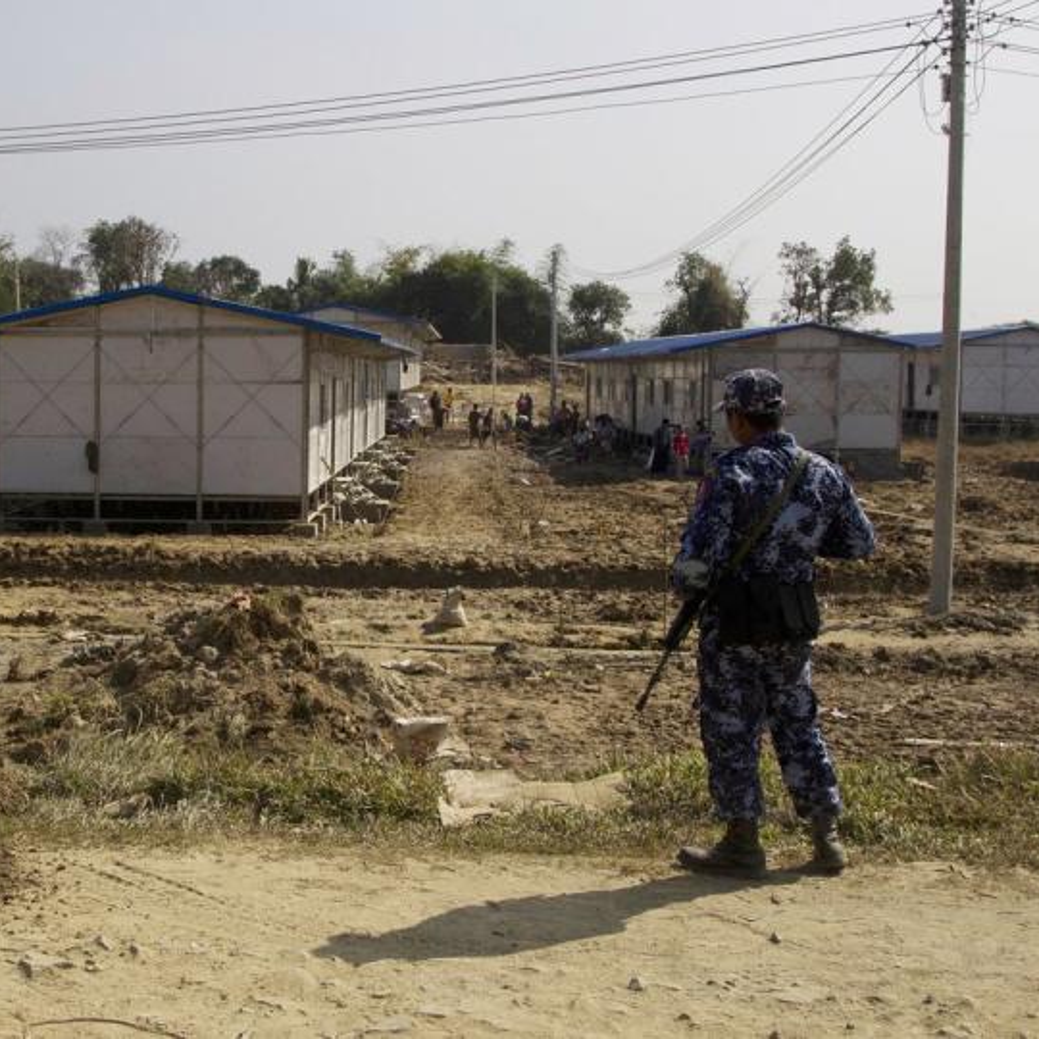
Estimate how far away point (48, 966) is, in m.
4.703
